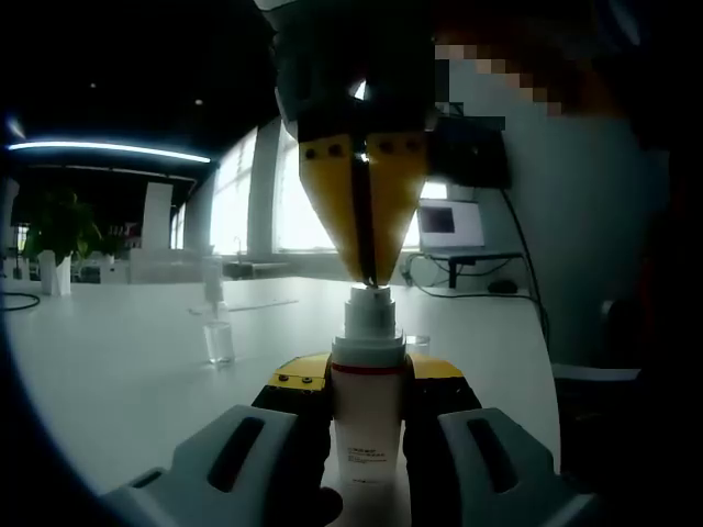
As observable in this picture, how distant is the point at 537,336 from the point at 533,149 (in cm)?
96.8

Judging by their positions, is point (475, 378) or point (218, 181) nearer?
point (475, 378)

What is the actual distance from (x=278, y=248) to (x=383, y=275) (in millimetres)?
2369

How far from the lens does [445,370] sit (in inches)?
3.37

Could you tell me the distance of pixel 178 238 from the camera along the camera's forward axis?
4146mm

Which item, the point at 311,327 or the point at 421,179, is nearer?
the point at 421,179

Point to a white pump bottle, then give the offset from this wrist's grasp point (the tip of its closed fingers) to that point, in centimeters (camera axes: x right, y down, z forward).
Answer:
[366,428], offset (0.6, 2.4, -4.4)

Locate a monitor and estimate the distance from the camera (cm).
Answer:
(450, 225), 99.0 cm

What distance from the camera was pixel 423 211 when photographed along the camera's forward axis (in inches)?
39.25

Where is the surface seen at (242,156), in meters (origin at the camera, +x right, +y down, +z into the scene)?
(-1.763, -1.481, 2.987)

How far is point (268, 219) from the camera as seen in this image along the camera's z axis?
7.875 ft

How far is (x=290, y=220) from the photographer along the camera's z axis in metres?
2.21

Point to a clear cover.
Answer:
[219,340]

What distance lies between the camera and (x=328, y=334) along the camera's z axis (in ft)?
1.18

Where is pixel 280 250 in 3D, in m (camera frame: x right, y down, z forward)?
(-0.793, -0.039, 2.271)

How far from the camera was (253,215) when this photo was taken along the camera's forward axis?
2.60 m

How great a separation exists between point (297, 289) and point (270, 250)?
1622mm

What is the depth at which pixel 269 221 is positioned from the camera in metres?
2.39

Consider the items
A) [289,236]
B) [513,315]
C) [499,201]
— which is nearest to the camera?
[513,315]

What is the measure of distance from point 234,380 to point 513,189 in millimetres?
1194

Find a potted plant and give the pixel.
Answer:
(60, 225)
